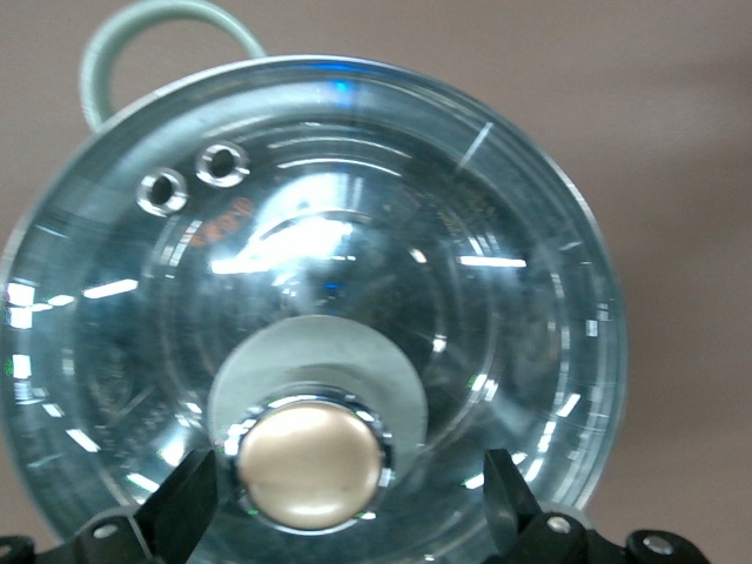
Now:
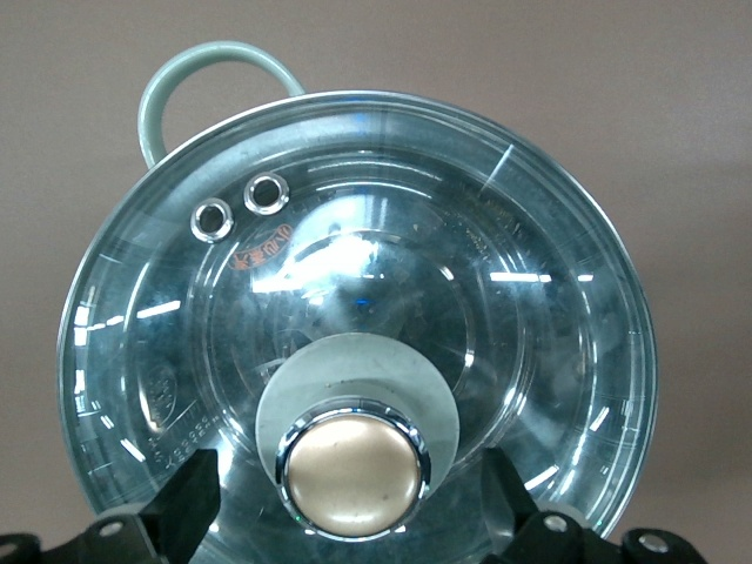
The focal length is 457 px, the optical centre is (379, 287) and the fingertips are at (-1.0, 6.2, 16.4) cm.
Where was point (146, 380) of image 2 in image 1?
[96, 364]
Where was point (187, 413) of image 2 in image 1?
[144, 399]
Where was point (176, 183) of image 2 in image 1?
[125, 151]
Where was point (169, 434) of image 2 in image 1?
[124, 421]
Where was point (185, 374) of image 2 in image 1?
[139, 358]
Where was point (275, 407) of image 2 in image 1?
[231, 393]
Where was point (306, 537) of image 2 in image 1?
[266, 528]
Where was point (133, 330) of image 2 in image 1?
[79, 311]
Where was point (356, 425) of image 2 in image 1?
[314, 413]
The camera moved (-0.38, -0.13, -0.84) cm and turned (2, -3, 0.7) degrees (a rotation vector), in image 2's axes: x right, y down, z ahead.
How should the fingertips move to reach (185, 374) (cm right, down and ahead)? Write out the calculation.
Same point in image 1: (139, 358)
Lens distortion: small
Corrected for the turn = (139, 358) rotated by (-2, 3, -0.7) degrees = (168, 375)
Parallax in x = 168 − 185 = -17 px
Pixels from centre = 168 − 379 = -211 px
Depth = (focal length × move right − pixels from centre × move ahead) / parallax = (457 × (-0.38) − (-211) × (-0.84)) / (-17) = (-173.66 − 177.24) / (-17) = -350.9 / (-17) = 20.6 cm
Right of the camera = (x − centre x) × depth / focal length = (185 − 379) × 20.6 / 457 = -8.7 cm
Down from the camera = (y − centre y) × depth / focal length = (374 − 287) × 20.6 / 457 = 3.9 cm
Offset = (right, down, depth) − fingertips = (-8.7, 3.9, 20.6) − (-1.0, 6.2, 16.4) = (-7.7, -2.3, 4.2) cm
Between the fingers? no
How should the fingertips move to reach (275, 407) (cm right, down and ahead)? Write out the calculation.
Same point in image 1: (231, 393)
Lens distortion: small
Corrected for the turn = (231, 393) rotated by (-2, 3, -0.7) degrees = (257, 410)
Parallax in x = 257 − 275 = -18 px
Pixels from centre = 257 − 379 = -122 px
Depth = (focal length × move right − pixels from centre × move ahead) / parallax = (457 × (-0.38) − (-122) × (-0.84)) / (-18) = (-173.66 − 102.48) / (-18) = -276.14 / (-18) = 15.3 cm
Right of the camera = (x − centre x) × depth / focal length = (275 − 379) × 15.3 / 457 = -3.5 cm
Down from the camera = (y − centre y) × depth / focal length = (407 − 287) × 15.3 / 457 = 4.0 cm
Offset = (right, down, depth) − fingertips = (-3.5, 4.0, 15.3) − (-1.0, 6.2, 16.4) = (-2.5, -2.2, -1.1) cm
Between the fingers? no
